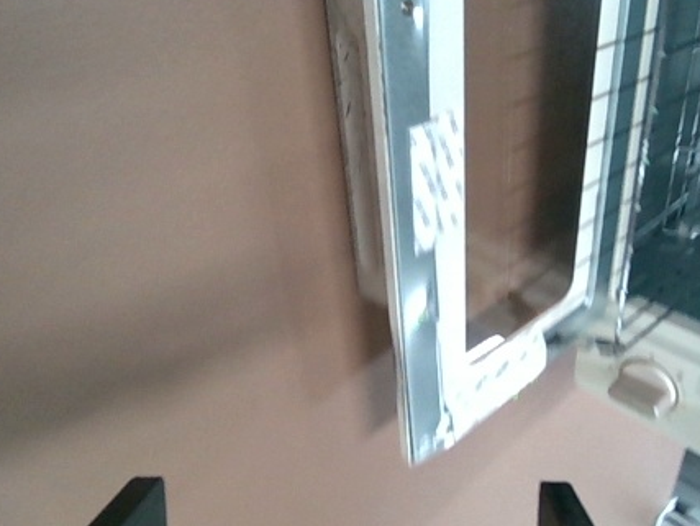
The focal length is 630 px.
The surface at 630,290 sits 38.1 centimetres from the camera.
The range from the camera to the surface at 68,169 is 18.5 centimetres.
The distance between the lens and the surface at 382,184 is 22.6 centimetres.
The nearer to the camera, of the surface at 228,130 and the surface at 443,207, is the surface at 228,130.
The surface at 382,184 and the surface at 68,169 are 10.0 centimetres apart.
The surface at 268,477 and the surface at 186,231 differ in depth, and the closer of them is the surface at 186,231.
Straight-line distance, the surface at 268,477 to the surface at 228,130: 15.7 centimetres.
